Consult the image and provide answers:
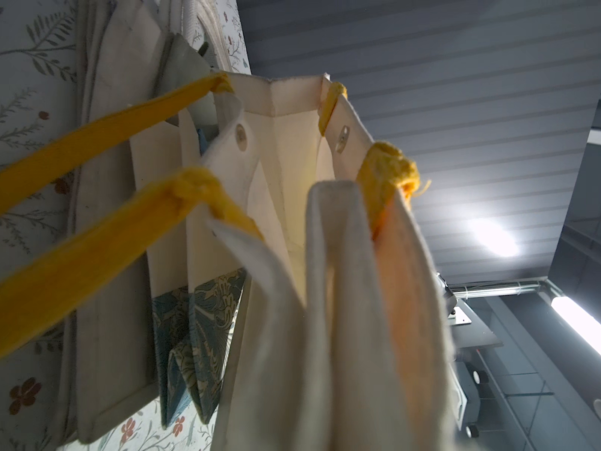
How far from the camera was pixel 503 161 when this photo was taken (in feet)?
2.353

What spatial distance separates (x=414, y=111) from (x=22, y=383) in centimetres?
82.7

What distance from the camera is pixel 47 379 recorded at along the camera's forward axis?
0.182m

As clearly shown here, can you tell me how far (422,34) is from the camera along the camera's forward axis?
626 millimetres

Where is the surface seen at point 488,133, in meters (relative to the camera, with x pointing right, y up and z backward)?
(0.551, 0.250, -0.693)

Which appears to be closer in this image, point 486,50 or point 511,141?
point 486,50

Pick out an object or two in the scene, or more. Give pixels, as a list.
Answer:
- yellow handles (78, 250)
- canvas bag (296, 136)

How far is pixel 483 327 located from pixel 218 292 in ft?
3.221

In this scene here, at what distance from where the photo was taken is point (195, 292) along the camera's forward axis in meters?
0.231

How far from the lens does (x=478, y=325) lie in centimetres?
86.6

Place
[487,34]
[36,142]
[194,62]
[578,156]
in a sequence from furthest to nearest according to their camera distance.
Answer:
[578,156]
[487,34]
[194,62]
[36,142]

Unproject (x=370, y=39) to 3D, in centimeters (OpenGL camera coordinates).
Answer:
(18.5, 45.5, -64.7)

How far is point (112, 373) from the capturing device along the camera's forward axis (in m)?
0.189

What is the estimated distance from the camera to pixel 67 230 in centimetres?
20.2

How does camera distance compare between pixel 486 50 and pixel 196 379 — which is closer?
pixel 196 379

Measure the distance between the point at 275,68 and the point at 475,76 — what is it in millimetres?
545

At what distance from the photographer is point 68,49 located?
21.7 centimetres

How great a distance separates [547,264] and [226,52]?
3.825 ft
